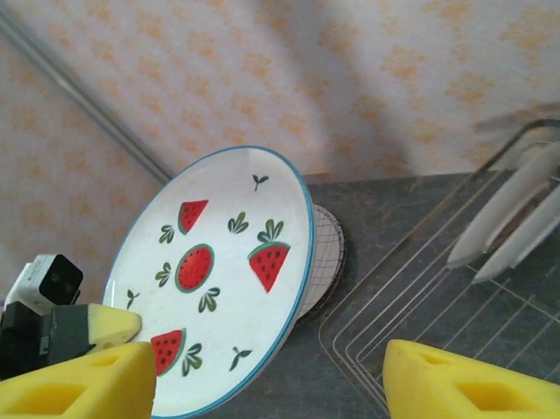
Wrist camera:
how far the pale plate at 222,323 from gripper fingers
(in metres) About 0.16 m.
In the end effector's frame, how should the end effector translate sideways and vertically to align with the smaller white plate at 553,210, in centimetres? The gripper should go 26 cm to the right and 7 cm down.
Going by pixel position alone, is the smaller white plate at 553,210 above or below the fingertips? The smaller white plate at 553,210 appears above the fingertips in the photo.
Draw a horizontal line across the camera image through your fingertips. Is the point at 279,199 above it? Yes.
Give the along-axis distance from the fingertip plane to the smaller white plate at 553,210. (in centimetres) Estimated 24 cm.
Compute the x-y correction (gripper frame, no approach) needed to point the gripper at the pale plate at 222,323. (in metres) The sideways and vertical offset from the gripper's axis to the pale plate at 222,323 is 0.03 m to the left and 0.10 m down.
